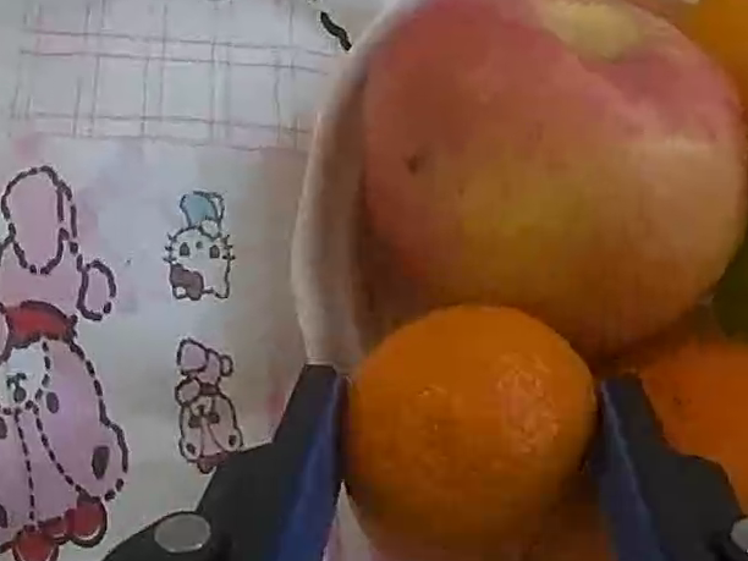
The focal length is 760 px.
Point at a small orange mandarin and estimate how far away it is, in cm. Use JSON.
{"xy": [468, 433], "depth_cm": 10.2}
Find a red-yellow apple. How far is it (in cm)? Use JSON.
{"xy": [554, 150], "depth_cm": 12.1}
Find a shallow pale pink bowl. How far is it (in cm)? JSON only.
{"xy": [339, 164], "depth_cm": 15.6}
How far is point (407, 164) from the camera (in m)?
0.133
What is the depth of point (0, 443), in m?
0.128
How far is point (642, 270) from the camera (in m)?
0.125
